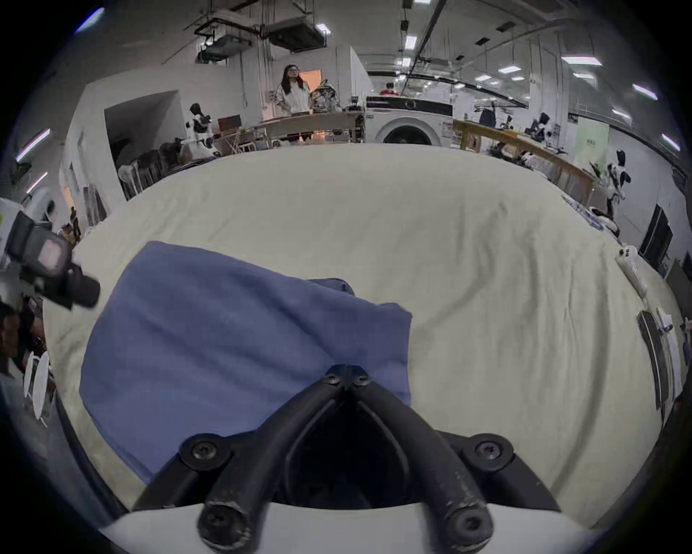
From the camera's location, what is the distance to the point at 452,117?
956mm

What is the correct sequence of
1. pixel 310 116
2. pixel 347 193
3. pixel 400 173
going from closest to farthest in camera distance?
pixel 347 193 → pixel 400 173 → pixel 310 116

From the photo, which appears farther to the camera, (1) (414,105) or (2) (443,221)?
(1) (414,105)

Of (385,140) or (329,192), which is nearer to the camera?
(329,192)

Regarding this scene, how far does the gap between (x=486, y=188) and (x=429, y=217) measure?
23.5 centimetres

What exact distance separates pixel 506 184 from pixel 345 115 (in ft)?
4.26

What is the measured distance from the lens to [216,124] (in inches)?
138.84

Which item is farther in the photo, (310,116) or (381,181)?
(310,116)

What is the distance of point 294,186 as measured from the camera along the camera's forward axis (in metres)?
0.34

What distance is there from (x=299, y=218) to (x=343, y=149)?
532 millimetres

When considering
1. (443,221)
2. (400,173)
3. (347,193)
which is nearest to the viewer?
(443,221)

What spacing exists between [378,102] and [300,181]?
3.889ft

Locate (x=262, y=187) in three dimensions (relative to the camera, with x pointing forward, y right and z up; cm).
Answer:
(35.2, -16.2, 17.4)

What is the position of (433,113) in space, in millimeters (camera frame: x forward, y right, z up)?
(971, 566, 1057)

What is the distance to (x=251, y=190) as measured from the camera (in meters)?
0.35

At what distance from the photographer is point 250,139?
14.316 ft

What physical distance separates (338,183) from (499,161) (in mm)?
899

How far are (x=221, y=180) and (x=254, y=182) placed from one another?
0.16m

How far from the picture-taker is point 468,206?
0.863 feet

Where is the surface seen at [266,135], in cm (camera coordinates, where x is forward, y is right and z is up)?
(137.1, -66.3, 118.7)

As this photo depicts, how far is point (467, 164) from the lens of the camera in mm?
498

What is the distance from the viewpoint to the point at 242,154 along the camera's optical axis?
2.777 feet

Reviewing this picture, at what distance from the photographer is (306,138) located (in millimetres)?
1669
